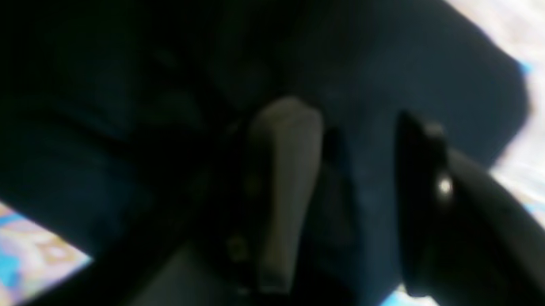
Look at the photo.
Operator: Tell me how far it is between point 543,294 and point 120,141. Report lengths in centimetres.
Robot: 19.1cm
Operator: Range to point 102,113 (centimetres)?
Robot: 20.9cm
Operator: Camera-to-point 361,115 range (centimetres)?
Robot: 21.9cm
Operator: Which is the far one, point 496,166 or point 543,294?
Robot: Point 496,166
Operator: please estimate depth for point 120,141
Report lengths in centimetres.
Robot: 21.2cm
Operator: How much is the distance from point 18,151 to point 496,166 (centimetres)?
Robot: 23.8cm
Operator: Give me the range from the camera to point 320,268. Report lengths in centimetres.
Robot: 23.0cm
